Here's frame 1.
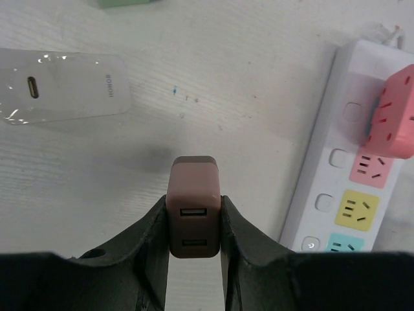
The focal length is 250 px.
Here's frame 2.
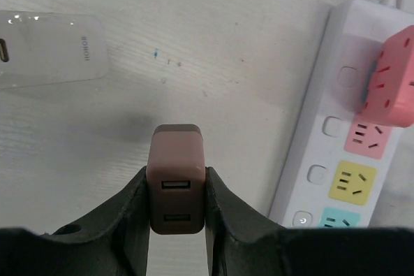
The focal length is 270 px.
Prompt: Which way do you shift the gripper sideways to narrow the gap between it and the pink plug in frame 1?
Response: right

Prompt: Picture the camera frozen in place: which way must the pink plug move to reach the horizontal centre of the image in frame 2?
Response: left

